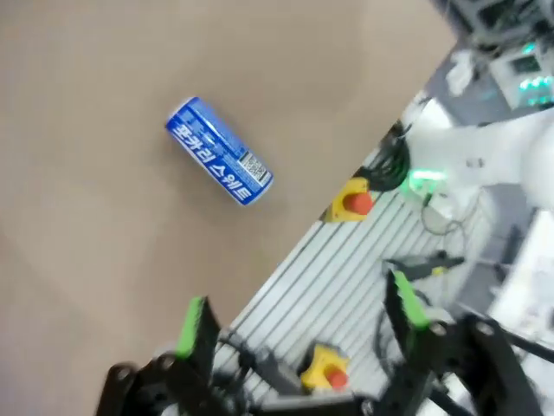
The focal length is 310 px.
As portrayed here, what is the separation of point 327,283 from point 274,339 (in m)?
0.150

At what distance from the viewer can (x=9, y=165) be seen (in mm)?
285

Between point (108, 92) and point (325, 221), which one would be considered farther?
point (325, 221)

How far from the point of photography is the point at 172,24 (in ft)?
1.116

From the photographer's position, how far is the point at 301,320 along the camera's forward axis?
0.589 metres

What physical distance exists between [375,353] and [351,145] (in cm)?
48.9

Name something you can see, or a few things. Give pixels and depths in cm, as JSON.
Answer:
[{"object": "can", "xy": [217, 162], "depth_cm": 33.0}]

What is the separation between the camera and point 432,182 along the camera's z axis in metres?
0.579

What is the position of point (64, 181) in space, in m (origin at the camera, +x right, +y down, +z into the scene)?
(-0.254, -0.038, 0.315)

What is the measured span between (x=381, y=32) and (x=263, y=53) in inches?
8.54

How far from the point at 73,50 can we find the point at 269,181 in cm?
30.6

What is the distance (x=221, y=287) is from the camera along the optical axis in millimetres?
390

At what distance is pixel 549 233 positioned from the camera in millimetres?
712

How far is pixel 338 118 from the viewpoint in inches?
16.71

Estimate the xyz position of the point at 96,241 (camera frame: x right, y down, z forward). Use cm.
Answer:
(-21.7, 3.4, 33.4)

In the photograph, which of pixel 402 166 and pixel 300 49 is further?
pixel 402 166

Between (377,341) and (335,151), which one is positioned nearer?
(335,151)

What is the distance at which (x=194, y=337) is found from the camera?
0.112m
